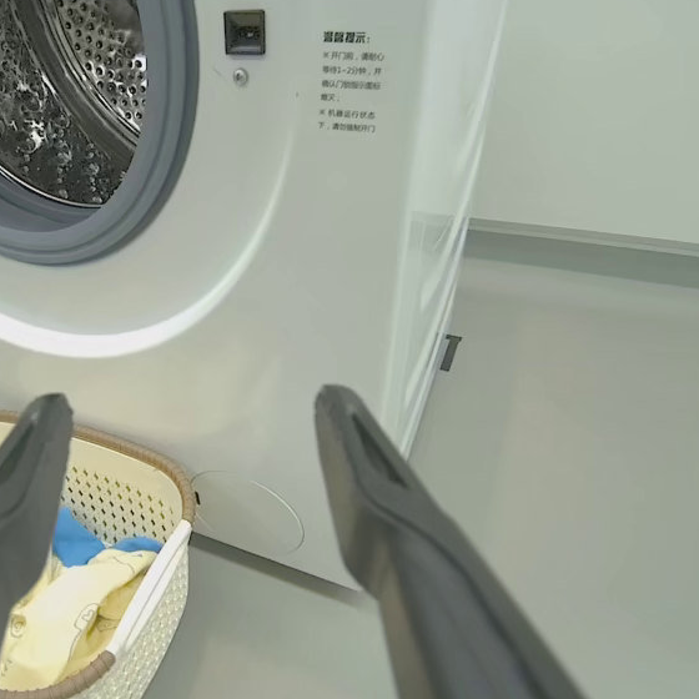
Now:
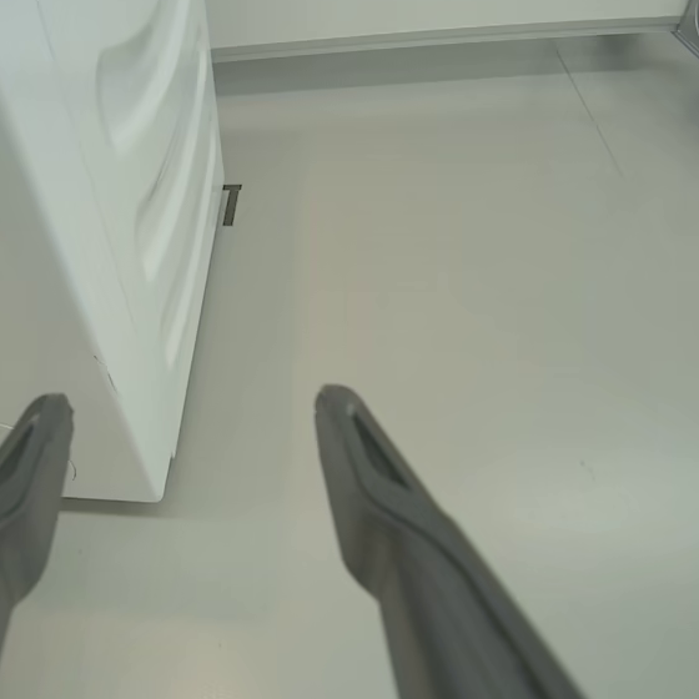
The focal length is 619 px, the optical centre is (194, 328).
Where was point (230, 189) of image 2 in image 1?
[451, 339]
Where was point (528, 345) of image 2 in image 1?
out of view
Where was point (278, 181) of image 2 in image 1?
[496, 344]
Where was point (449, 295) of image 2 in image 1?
[657, 488]
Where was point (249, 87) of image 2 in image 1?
[476, 254]
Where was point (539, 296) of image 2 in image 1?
out of view
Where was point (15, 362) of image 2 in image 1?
[308, 441]
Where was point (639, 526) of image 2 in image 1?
out of view
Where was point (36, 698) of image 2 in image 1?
out of view
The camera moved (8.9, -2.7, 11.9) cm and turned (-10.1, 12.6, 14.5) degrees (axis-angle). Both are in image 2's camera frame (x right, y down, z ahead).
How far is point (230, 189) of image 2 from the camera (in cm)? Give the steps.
In image 1: (451, 339)
Lens distortion: small
Corrected for the turn = (451, 339) rotated by (10.1, -12.6, -14.5) degrees = (289, 187)
Disparity in x = 289 - 230 = 59 px
Pixels from centre = 289 - 194 = 95 px
Depth = (focal length · move right - pixels from centre · move ahead) / disparity = (619 · 8.9 - 95 · 11.9) / 59 = (5509.1 - 1130.5) / 59 = 4378.6 / 59 = 74.2 cm
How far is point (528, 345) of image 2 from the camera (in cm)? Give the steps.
In image 1: out of view, so can't triangulate
Depth ≈ 54.2 cm
